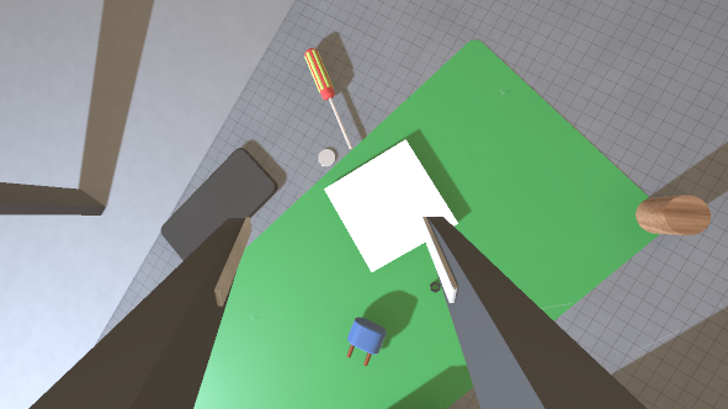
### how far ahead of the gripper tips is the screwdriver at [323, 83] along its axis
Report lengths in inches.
10.8 in

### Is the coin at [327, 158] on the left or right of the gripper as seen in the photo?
left

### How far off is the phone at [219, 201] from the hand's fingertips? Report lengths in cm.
29.5 cm

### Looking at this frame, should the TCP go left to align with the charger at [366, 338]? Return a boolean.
false

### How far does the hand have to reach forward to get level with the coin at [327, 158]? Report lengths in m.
0.244 m

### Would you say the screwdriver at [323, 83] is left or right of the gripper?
left

